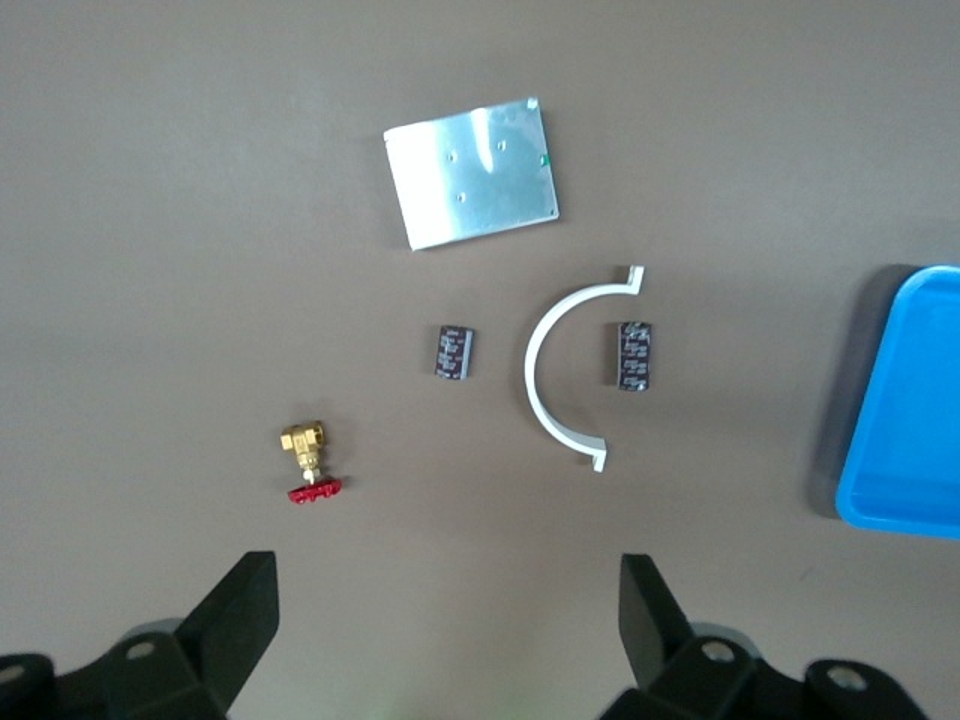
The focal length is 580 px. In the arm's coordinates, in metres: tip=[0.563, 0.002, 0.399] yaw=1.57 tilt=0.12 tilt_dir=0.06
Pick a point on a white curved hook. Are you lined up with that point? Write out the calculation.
White curved hook: pixel (591, 446)
Where the gripper would land: (470, 348)
Gap right in the image ≈ 0.115 m
Gap up in the image ≈ -0.099 m
Image right, in the arm's axes = (cos(yaw), sin(yaw)) = (cos(1.57), sin(1.57)) = (0.001, 1.000)
Image up, in the arm's axes = (-sin(yaw), cos(yaw)) = (-1.000, 0.001)
Move = gap right × image right + gap up × image up = 0.115 × (0.001, 1.000) + (-0.099) × (-1.000, 0.001) = (0.099, 0.115) m
New position = tip + move = (0.563, 0.002) + (0.099, 0.115) = (0.662, 0.117) m
Length of the move = √(0.099² + 0.115²) = 0.152 m
Lined up (within 0.02 m)? 0.152 ≥ 0.02, so no
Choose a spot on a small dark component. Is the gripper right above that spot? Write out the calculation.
Small dark component: pixel (455, 338)
Where the gripper would land: (470, 348)
Gap right in the image ≈ -0.014 m
Gap up in the image ≈ 0.011 m
Image right, in the arm's axes = (cos(yaw), sin(yaw)) = (cos(1.57), sin(1.57)) = (0.001, 1.000)
Image up, in the arm's axes = (-sin(yaw), cos(yaw)) = (-1.000, 0.001)
Move = gap right × image right + gap up × image up = -0.014 × (0.001, 1.000) + 0.011 × (-1.000, 0.001) = (-0.011, -0.014) m
New position = tip + move = (0.563, 0.002) + (-0.011, -0.014) = (0.552, -0.012) m
Length of the move = √((-0.011)² + (-0.014)²) = 0.018 m
Lined up (within 0.02 m)? 0.018 < 0.02, so yes
